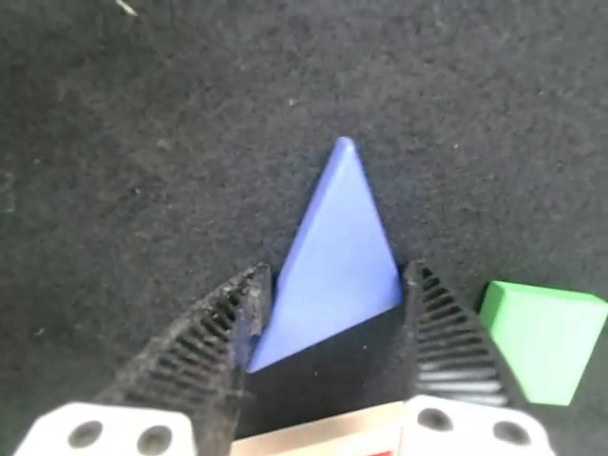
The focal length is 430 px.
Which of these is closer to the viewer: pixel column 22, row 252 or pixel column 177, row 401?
pixel column 177, row 401
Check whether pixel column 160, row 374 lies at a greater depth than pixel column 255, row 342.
no
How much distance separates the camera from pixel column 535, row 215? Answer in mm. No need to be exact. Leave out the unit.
128
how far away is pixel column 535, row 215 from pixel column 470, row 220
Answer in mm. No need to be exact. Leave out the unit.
20
